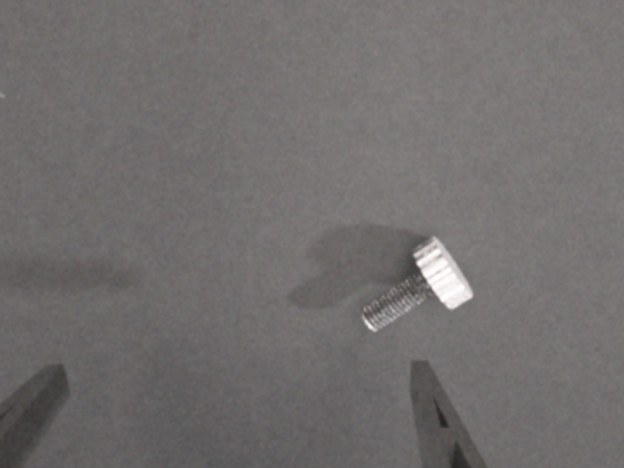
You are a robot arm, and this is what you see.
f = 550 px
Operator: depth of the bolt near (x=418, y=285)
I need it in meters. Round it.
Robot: 0.14 meters.
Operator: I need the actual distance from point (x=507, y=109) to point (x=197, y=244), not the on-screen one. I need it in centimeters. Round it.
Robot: Around 9 centimeters, point to point.
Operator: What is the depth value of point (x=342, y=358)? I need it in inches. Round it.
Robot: Looks like 7 inches.
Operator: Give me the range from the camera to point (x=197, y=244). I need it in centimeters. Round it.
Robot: Looks like 16 centimeters.
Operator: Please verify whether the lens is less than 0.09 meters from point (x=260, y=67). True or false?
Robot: False.
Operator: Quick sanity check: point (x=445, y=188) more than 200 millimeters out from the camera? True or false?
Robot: False.
